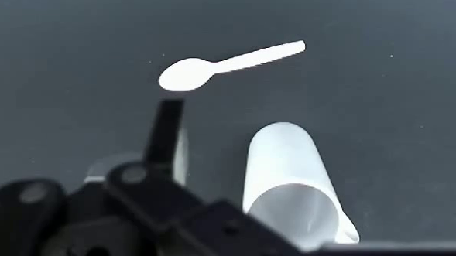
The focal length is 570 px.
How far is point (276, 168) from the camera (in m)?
0.484
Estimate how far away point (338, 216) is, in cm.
47.3
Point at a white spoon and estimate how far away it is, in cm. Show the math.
Pixel: (190, 73)
Edges: (159, 84), (277, 44)
Apparent size = √((277 - 159)² + (84 - 44)²) = 125 px
Actual size ≈ 12.4 cm
Distance = focal length × actual size / apparent size = 570 × 12.4 / 125 = 56.5 cm
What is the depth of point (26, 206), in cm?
10.4
